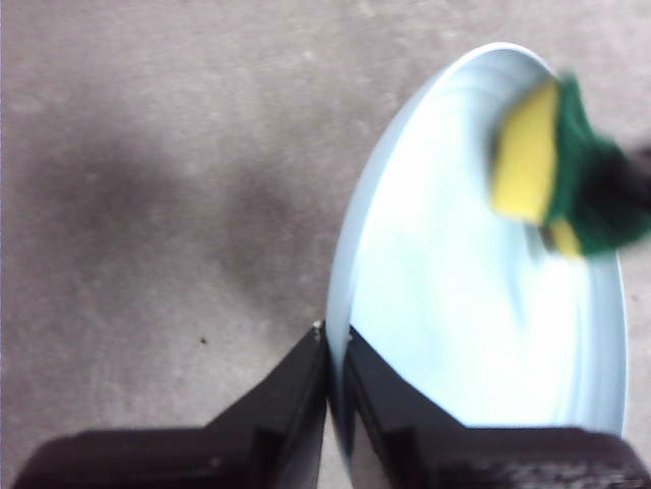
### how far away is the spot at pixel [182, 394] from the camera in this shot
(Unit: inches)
9.0

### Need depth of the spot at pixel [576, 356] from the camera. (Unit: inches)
9.1

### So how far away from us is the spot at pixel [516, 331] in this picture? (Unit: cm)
20.6

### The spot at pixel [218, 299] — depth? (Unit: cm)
24.8

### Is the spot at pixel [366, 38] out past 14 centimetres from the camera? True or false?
true

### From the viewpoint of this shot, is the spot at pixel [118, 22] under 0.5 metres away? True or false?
true

